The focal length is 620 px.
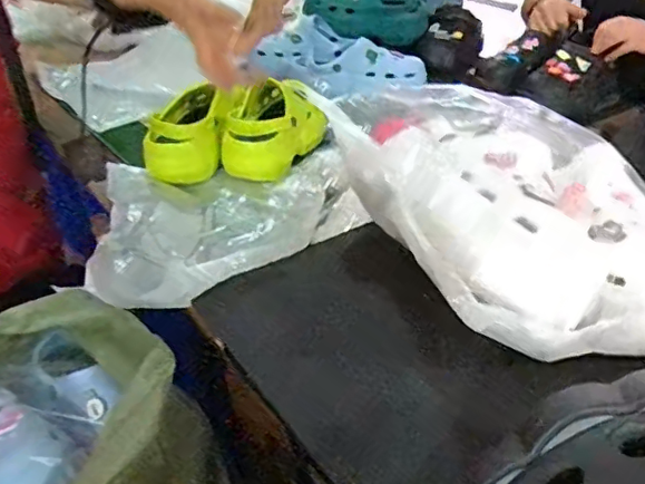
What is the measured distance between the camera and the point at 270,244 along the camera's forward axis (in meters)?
0.741

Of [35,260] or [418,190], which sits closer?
[418,190]

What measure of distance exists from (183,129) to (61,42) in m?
0.698

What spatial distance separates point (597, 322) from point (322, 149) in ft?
2.110

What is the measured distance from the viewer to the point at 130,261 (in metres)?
0.672

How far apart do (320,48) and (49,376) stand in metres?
0.845

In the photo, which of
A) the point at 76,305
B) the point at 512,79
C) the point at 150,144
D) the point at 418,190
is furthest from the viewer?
the point at 512,79

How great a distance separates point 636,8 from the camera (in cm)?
123.4

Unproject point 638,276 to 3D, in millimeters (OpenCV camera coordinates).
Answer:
(237, 26, 459)

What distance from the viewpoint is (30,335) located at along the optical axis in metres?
0.635

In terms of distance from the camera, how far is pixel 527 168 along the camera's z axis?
484 mm

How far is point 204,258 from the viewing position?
70.2cm

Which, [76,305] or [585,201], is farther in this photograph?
[76,305]

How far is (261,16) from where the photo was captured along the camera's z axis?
1.357m

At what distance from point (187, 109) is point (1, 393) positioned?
0.554 meters

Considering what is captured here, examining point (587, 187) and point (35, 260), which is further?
point (35, 260)

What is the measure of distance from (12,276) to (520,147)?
857mm

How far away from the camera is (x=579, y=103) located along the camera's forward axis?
1.020 metres

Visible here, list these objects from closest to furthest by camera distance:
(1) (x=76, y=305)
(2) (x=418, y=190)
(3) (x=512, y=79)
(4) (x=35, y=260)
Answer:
(2) (x=418, y=190) < (1) (x=76, y=305) < (4) (x=35, y=260) < (3) (x=512, y=79)

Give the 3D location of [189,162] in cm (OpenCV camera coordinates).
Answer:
(-18.8, -11.3, 89.6)

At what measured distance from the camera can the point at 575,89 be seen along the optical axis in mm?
1062

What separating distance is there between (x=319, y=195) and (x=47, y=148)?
0.464 m

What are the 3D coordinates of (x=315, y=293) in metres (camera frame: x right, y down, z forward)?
(-0.006, 0.048, 0.578)
